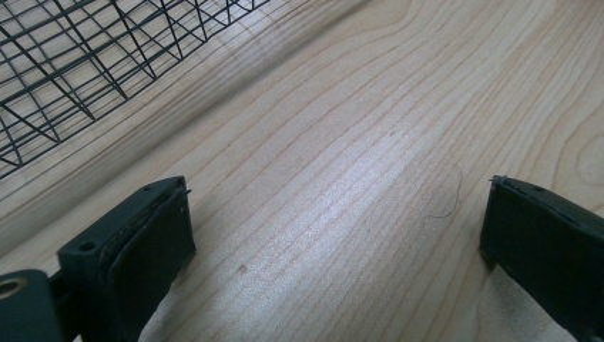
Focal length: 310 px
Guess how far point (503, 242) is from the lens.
Approx. 7.8 centimeters.
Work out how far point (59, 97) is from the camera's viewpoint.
Approx. 12.5 centimeters.
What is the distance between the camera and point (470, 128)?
Approx. 11.5 centimeters.
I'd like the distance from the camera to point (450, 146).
Approx. 11.2 centimeters.
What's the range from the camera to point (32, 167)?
Approx. 11.1 centimeters.
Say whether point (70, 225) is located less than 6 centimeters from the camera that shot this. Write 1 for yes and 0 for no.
0
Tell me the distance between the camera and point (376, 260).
Approx. 9.5 centimeters.
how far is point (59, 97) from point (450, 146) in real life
Approx. 15.5 centimeters.
